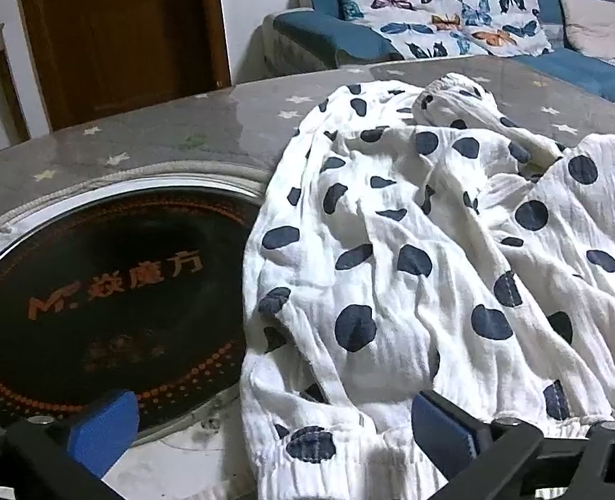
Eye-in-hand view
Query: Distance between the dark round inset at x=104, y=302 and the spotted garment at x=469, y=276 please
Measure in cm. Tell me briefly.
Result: Somewhere around 19.5 cm.
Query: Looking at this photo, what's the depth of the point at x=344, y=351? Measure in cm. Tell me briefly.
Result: Estimated at 18.6 cm.
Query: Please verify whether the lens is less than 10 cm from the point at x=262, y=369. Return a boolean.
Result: false
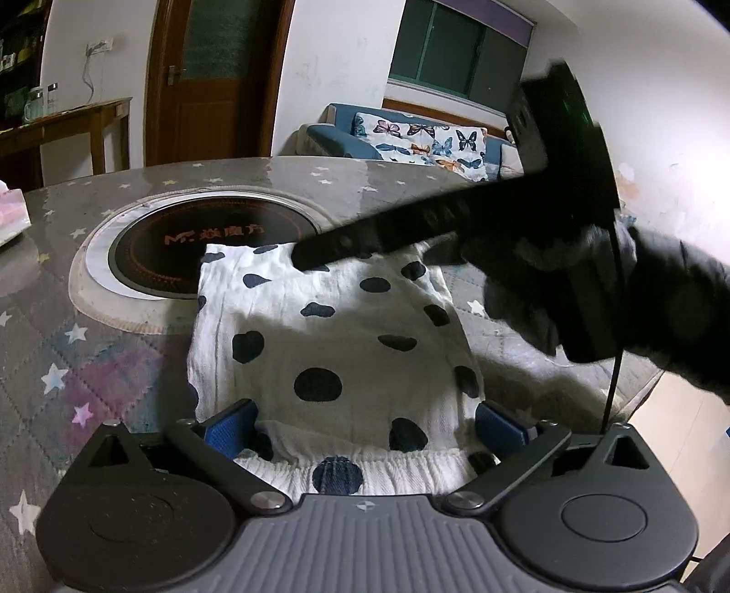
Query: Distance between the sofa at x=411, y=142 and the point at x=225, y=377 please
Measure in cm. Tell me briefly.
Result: Somewhere around 237.1 cm.
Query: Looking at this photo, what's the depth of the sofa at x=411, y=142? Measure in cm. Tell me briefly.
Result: Estimated at 212.3 cm.
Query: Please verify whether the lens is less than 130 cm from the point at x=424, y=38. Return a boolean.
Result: false
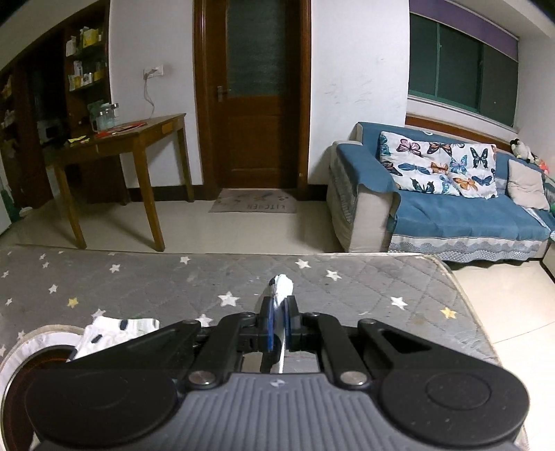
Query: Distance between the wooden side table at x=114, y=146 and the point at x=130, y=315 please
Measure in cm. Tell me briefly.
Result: Somewhere around 124.4 cm.
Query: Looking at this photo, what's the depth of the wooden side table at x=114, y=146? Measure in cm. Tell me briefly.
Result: Estimated at 114.9 cm.
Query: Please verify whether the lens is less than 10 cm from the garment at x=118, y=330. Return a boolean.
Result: false
